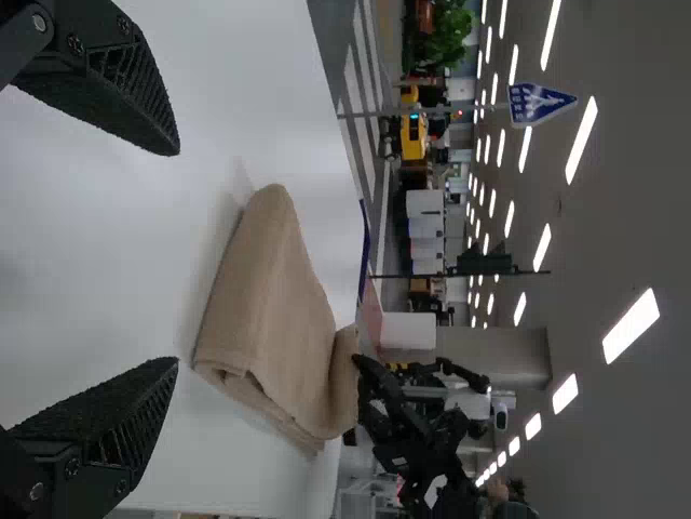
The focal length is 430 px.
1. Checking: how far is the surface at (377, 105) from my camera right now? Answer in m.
6.5 metres.
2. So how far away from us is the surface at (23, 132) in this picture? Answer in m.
0.2 metres.
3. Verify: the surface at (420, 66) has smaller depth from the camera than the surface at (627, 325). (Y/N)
N.
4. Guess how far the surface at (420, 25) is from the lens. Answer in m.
9.8 metres.
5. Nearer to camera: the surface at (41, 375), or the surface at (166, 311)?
The surface at (41, 375).
